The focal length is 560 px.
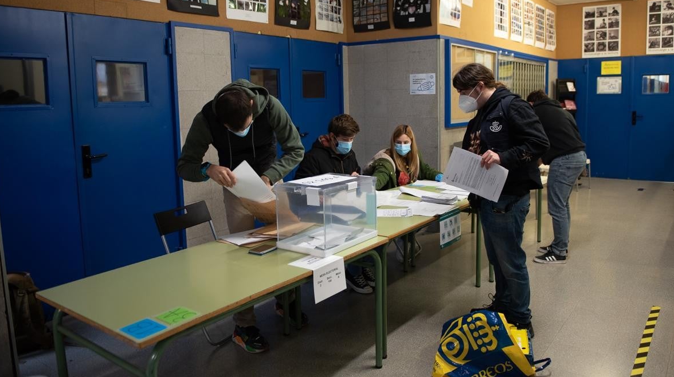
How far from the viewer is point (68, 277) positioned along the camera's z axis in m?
3.52

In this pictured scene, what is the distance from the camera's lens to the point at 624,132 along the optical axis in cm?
840

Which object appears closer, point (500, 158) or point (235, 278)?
point (235, 278)

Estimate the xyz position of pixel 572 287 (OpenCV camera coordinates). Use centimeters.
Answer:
(163, 69, 383)

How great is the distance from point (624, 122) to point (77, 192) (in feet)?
25.5

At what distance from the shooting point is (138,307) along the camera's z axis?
1.90 meters

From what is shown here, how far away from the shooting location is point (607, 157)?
8.59 meters

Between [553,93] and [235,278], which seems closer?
[235,278]

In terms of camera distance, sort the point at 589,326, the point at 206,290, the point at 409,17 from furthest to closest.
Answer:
the point at 409,17 > the point at 589,326 > the point at 206,290

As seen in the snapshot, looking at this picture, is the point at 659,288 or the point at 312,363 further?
the point at 659,288

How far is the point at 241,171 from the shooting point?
8.17 feet

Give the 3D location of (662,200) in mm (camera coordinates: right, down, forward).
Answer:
(3986, 150, 6765)

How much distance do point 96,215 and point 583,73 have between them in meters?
7.59

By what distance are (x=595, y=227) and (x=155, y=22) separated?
4441mm

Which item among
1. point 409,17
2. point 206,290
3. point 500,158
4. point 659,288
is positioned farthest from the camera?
point 409,17

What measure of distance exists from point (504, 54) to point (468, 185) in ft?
14.2

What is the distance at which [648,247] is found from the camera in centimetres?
475

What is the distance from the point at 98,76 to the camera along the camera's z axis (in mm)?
3599

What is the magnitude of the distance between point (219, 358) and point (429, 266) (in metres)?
2.03

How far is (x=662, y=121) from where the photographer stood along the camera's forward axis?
807 centimetres

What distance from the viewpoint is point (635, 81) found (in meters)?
8.17

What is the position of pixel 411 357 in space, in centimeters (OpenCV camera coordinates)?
(39, 88, 289)

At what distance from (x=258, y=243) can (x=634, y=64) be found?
7566mm
